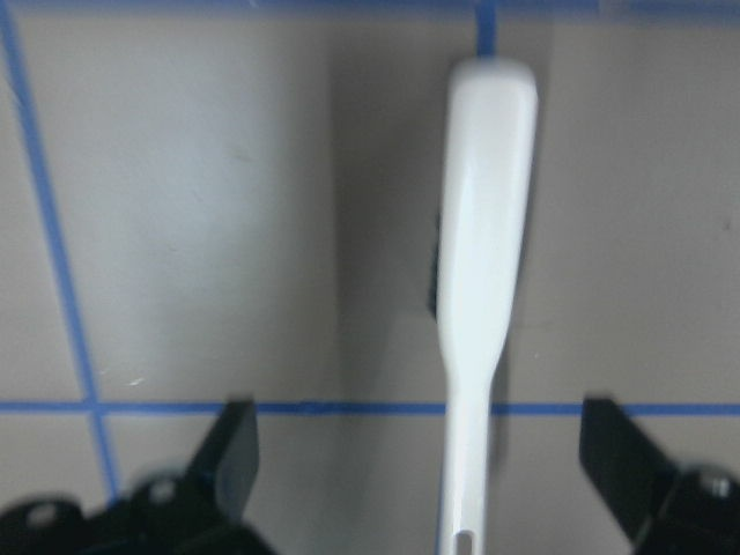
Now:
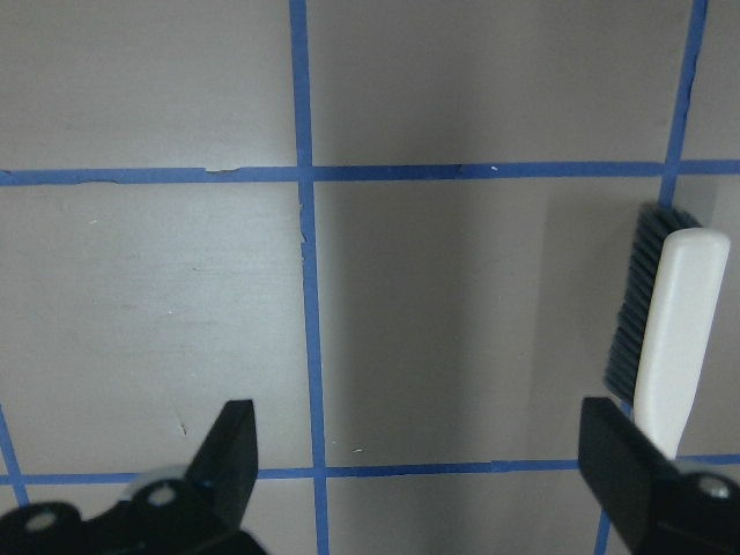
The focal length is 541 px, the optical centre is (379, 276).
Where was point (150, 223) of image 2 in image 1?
out of view
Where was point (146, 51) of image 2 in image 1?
out of view
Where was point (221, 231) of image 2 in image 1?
out of view
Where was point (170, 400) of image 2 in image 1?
out of view
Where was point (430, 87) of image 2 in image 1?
out of view
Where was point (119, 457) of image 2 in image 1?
out of view
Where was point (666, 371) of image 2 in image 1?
[473, 274]
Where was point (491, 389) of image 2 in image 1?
[284, 307]
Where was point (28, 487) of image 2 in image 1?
out of view
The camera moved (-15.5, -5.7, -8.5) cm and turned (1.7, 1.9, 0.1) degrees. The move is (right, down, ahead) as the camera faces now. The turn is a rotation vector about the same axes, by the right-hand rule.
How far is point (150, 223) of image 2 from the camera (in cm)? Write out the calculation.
In image 1: out of view, so can't triangulate
Estimated depth ≈ 36.1 cm
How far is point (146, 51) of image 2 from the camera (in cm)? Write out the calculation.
In image 1: out of view, so can't triangulate
Estimated depth ≈ 32.4 cm
